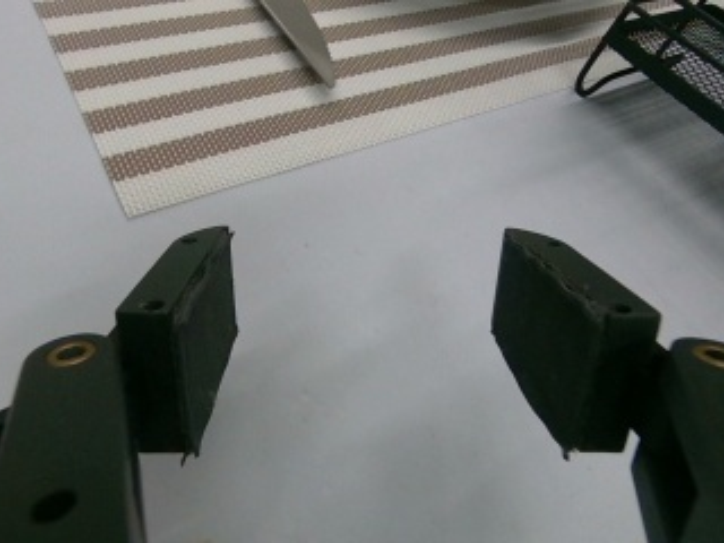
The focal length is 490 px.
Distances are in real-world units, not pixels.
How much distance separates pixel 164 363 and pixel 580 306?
6.4 cm

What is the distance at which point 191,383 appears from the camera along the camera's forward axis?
76 mm

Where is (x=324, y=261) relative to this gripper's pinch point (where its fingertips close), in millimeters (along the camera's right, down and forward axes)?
(-10, 2, 39)

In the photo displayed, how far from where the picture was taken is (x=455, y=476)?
0.12 metres

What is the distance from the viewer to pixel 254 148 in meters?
0.17

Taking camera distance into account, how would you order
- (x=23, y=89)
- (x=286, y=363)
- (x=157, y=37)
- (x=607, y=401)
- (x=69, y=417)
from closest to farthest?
(x=69, y=417), (x=607, y=401), (x=286, y=363), (x=23, y=89), (x=157, y=37)

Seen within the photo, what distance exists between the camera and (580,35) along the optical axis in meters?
0.26

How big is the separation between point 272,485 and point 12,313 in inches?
3.10

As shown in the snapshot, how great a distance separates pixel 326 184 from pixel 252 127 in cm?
3.5

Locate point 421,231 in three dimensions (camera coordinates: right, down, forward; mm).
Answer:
(19, -13, 161)

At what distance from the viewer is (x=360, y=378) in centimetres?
12.9

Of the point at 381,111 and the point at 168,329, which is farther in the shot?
the point at 381,111

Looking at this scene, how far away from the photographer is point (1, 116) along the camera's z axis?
0.497 ft

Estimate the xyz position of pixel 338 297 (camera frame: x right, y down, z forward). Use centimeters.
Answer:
(-0.7, 0.7, 14.1)

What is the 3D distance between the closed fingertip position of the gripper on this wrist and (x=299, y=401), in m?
0.04

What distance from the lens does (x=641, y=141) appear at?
0.21m

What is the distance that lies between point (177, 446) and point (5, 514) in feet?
0.10

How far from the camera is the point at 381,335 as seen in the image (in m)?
0.14

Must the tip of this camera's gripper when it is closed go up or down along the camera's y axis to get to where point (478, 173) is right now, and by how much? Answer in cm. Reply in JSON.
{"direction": "up", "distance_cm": 3.1}

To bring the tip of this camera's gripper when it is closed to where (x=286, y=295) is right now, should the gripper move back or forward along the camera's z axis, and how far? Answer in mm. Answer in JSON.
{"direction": "forward", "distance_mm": 30}

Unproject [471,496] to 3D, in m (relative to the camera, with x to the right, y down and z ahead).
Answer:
(0.026, 0.054, 0.119)

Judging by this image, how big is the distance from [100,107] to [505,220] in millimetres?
143

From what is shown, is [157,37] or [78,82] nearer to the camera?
[78,82]

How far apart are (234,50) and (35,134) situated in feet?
0.27

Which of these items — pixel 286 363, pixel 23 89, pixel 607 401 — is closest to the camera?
pixel 607 401

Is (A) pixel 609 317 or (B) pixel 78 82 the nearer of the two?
(A) pixel 609 317

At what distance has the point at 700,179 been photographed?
206 mm
